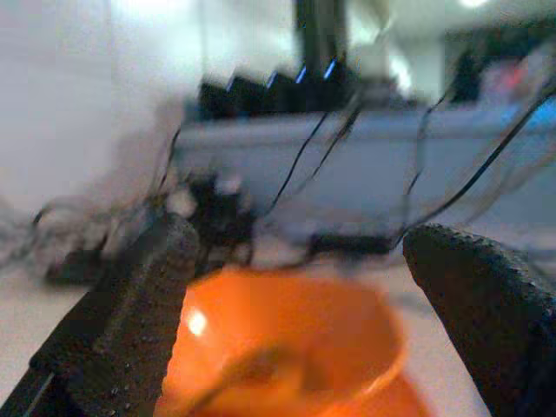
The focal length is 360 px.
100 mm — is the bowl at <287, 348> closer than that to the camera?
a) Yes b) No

b) No

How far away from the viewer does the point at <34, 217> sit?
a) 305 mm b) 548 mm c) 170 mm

b) 548 mm

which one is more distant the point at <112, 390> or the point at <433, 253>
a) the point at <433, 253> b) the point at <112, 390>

a) the point at <433, 253>

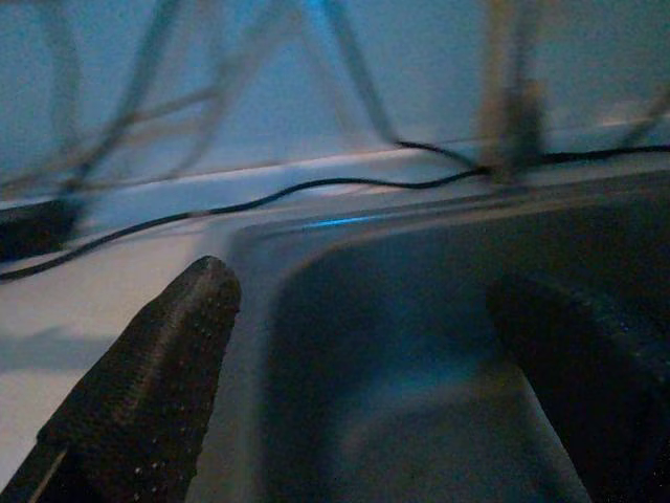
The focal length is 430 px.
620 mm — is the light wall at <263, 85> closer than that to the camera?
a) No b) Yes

b) Yes

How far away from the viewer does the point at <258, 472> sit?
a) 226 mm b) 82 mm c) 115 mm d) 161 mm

d) 161 mm

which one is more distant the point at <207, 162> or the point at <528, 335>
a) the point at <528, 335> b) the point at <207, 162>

b) the point at <207, 162>

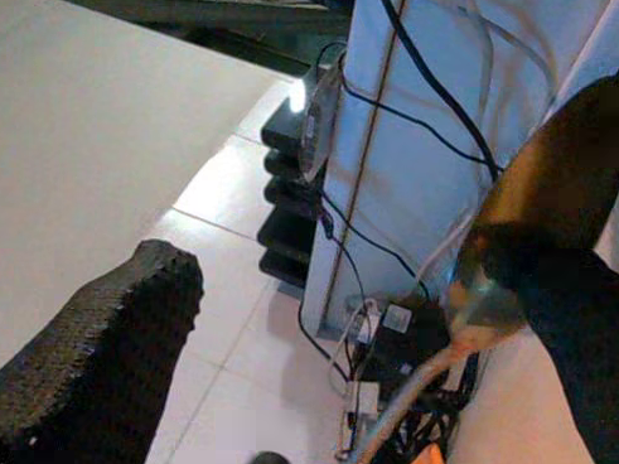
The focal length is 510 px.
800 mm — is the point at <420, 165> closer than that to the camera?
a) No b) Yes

b) Yes

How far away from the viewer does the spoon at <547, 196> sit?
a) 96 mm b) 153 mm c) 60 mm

a) 96 mm

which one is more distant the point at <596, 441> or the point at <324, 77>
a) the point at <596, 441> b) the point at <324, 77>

b) the point at <324, 77>

